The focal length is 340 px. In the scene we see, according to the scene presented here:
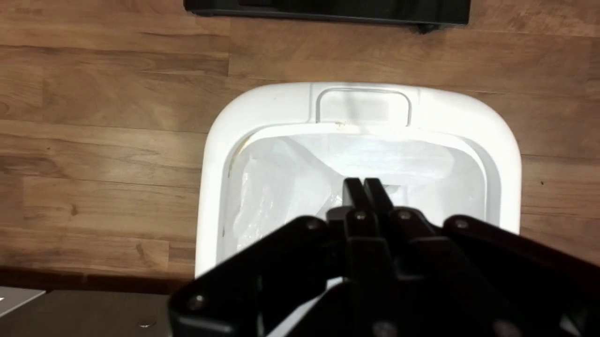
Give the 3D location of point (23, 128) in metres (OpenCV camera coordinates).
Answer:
(-0.775, -0.115, 0.962)

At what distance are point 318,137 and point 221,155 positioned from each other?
94mm

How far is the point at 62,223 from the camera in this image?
96.8cm

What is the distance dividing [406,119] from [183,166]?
0.743 metres

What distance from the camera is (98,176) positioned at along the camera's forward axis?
3.123ft

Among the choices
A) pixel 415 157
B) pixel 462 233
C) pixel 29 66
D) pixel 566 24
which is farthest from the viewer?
pixel 29 66

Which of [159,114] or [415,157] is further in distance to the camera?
[159,114]

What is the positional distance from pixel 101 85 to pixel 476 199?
0.970m

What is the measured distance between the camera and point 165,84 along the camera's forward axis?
0.924m

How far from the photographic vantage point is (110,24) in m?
0.926

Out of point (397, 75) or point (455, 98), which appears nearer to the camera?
point (455, 98)

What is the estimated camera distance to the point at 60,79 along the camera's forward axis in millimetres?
945

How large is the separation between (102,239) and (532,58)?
1.225 m

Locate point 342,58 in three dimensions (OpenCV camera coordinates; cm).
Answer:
(10.7, -28.7, 88.4)

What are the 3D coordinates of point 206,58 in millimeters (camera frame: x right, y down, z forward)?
(-251, -296, 911)

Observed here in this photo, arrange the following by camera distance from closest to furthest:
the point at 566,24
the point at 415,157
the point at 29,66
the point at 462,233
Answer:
the point at 462,233, the point at 415,157, the point at 566,24, the point at 29,66

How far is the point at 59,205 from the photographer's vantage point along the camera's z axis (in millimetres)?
965

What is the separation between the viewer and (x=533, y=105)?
0.857 m

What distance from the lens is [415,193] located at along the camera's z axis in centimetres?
32.4

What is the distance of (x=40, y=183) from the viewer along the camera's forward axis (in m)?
0.967

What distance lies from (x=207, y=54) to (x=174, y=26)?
0.385 ft

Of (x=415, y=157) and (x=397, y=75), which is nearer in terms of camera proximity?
(x=415, y=157)

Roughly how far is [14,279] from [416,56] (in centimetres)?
127.0
